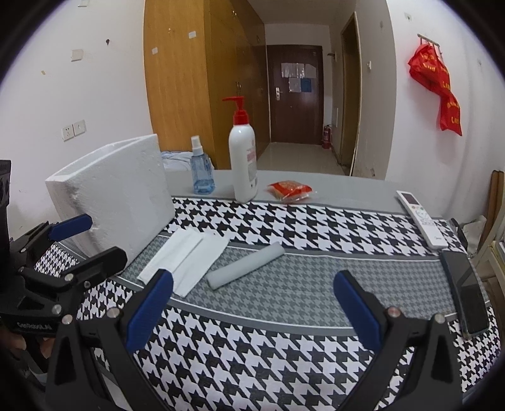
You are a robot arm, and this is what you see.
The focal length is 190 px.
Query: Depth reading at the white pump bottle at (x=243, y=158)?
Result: 12.8 inches.
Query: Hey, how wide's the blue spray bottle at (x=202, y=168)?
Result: 1.9 inches.
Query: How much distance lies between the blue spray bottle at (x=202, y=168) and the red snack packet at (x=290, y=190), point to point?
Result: 7.4 inches.
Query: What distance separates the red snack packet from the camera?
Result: 14.1 inches.
